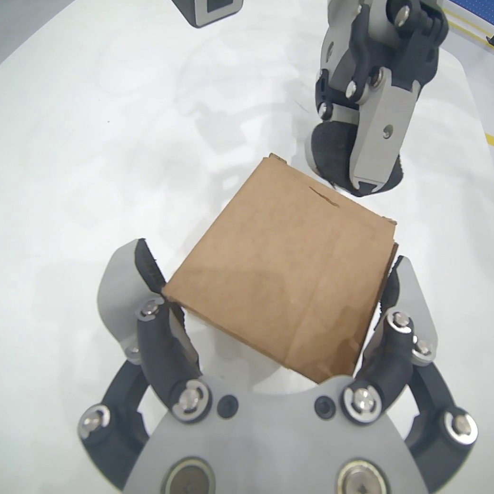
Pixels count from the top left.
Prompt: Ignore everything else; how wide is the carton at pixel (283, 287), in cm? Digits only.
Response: 8.1

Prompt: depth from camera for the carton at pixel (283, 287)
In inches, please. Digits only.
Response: 3.6

